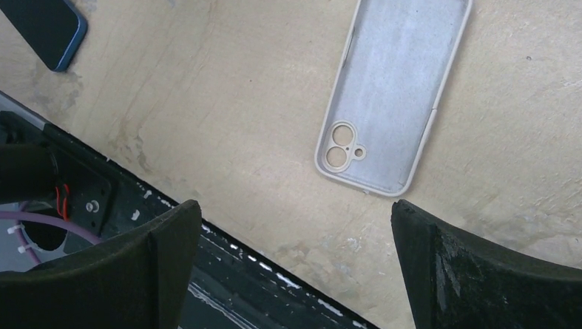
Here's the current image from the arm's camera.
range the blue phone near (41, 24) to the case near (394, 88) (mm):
386
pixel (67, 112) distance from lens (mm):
373
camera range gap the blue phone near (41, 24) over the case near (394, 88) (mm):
125
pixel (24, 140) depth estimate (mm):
387
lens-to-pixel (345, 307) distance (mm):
266
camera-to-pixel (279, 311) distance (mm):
285
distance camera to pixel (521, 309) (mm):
61
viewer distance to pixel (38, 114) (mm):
396
